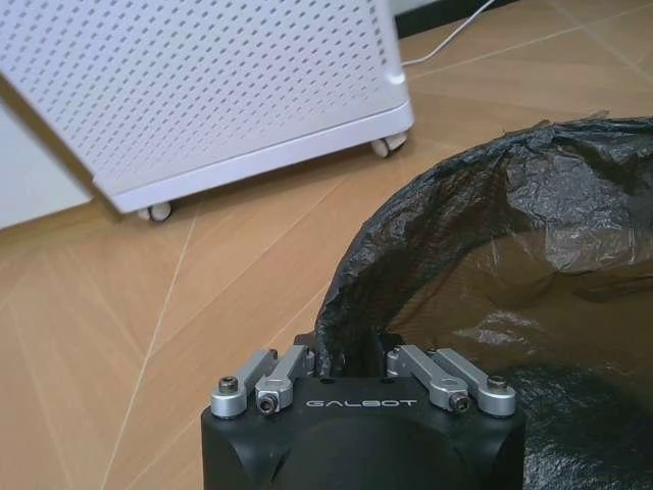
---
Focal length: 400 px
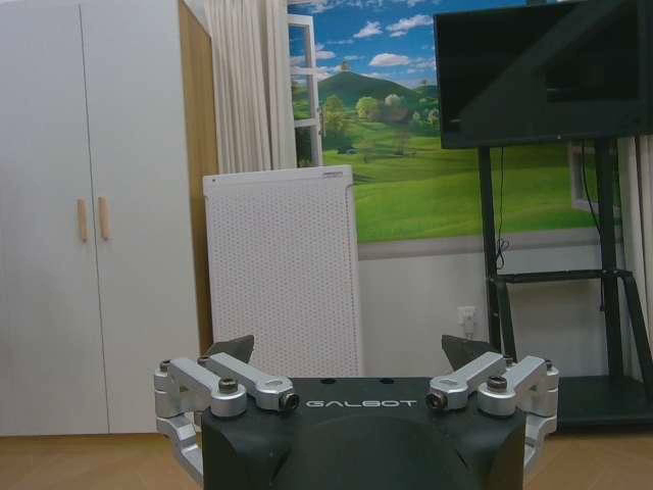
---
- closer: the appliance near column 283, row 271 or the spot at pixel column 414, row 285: appliance near column 283, row 271
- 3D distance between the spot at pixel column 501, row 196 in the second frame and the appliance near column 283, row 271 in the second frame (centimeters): 112
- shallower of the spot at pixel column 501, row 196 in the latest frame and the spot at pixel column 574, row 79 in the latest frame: spot at pixel column 574, row 79 in the latest frame
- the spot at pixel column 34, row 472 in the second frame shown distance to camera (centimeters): 146
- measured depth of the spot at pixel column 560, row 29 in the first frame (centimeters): 80
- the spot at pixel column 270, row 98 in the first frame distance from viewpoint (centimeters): 59
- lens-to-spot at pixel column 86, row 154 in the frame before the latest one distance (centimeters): 66
